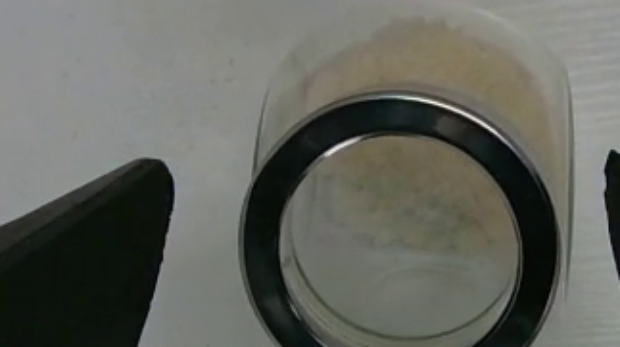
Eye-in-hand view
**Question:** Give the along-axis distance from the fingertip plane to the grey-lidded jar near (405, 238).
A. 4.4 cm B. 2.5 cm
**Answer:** A. 4.4 cm

